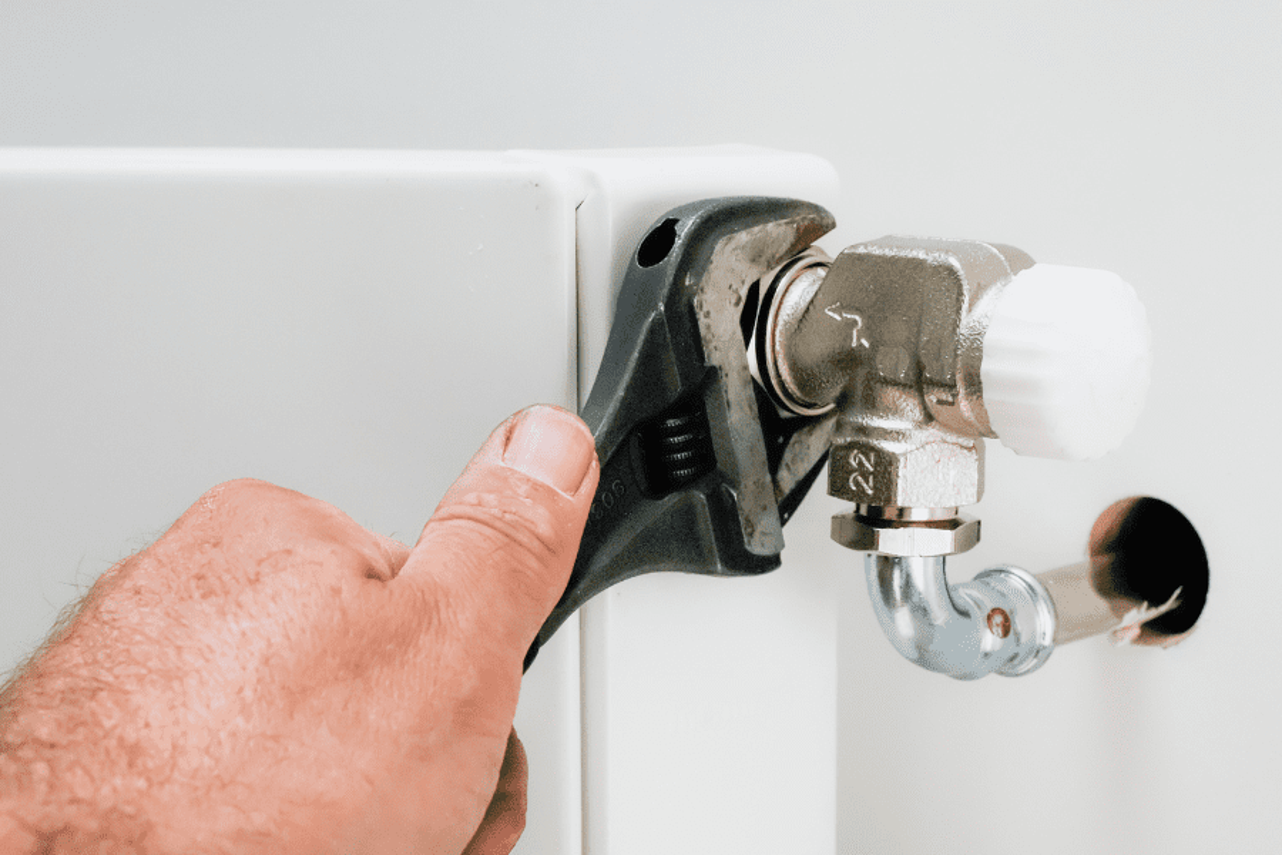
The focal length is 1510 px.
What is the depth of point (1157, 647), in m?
0.317
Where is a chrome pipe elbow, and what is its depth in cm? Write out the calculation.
Location: (962, 616)
Edges: (868, 590), (1053, 640)
Size in pixels = sqrt((1053 - 868)^2 + (640 - 590)^2) = 192 px
Actual size: about 3.6 cm
Distance = focal length * actual size / size in pixels = 1510 * 3.6 / 192 = 28.3 cm
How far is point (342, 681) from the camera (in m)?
0.206
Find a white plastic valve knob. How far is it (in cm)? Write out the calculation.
Location: (1066, 362)
Edges: (1054, 458), (1077, 268)
Size in pixels = sqrt((1077 - 1054)^2 + (458 - 268)^2) = 191 px
Actual size: about 2.9 cm
Distance = focal length * actual size / size in pixels = 1510 * 2.9 / 191 = 22.9 cm
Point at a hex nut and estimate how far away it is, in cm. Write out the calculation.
Location: (906, 535)
Edges: (832, 533), (979, 537)
Size in pixels = sqrt((979 - 832)^2 + (537 - 533)^2) = 147 px
Actual size: about 2.5 cm
Distance = focal length * actual size / size in pixels = 1510 * 2.5 / 147 = 25.7 cm
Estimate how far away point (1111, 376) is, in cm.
22.9
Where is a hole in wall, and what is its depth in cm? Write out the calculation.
Location: (1154, 562)
Edges: (1118, 502), (1191, 629)
Size in pixels = sqrt((1191 - 1118)^2 + (629 - 502)^2) = 146 px
Actual size: about 3.1 cm
Distance = focal length * actual size / size in pixels = 1510 * 3.1 / 146 = 32.1 cm
